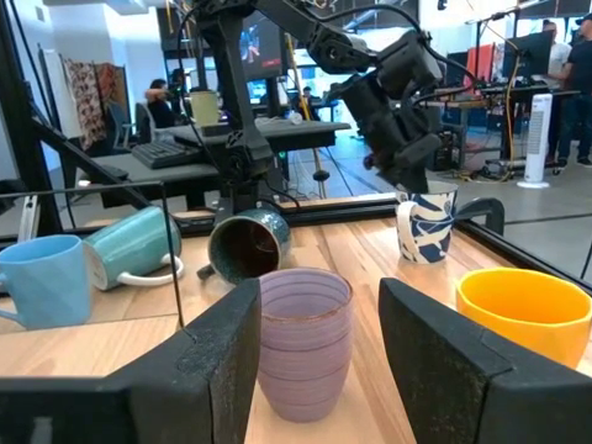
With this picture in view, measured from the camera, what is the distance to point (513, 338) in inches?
10.59

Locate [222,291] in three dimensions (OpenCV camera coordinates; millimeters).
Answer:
(-99, 94, 538)

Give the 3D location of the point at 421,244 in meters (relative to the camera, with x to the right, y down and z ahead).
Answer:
(0.179, 0.033, 0.577)

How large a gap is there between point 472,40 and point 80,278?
5.598 meters

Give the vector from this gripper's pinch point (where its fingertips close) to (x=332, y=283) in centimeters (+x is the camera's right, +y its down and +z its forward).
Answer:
(2.2, 3.1, 22.3)

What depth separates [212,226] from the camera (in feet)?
2.545

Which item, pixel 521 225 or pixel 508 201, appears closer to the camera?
pixel 521 225

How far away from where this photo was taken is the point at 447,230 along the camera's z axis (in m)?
0.577

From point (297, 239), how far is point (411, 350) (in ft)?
2.058

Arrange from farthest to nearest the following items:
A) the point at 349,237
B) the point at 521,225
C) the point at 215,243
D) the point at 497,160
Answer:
1. the point at 497,160
2. the point at 521,225
3. the point at 349,237
4. the point at 215,243

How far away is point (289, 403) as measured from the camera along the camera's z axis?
1.000 ft

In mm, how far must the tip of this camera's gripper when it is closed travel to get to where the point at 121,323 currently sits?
338

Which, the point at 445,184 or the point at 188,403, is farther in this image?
the point at 445,184

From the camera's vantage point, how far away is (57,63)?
4108mm

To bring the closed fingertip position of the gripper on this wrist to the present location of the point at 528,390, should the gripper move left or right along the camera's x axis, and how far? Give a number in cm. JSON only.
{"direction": "right", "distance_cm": 2.2}

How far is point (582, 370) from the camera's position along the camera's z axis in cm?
35.3

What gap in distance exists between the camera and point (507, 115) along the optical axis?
433.8 centimetres

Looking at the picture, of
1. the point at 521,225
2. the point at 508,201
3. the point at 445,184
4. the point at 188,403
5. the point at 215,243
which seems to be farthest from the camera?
the point at 508,201

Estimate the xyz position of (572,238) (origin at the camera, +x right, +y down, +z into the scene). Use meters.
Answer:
(1.963, 0.119, 2.861)

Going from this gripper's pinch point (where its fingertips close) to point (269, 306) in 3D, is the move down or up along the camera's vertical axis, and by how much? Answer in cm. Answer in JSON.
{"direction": "down", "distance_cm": 5.1}

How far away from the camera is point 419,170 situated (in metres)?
0.566

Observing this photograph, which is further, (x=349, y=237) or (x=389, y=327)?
(x=349, y=237)

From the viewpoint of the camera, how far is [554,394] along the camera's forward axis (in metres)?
0.047

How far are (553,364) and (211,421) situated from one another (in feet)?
0.176

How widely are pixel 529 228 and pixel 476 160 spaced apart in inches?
77.99

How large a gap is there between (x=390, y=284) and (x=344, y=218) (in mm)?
699

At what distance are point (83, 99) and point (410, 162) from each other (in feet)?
15.710
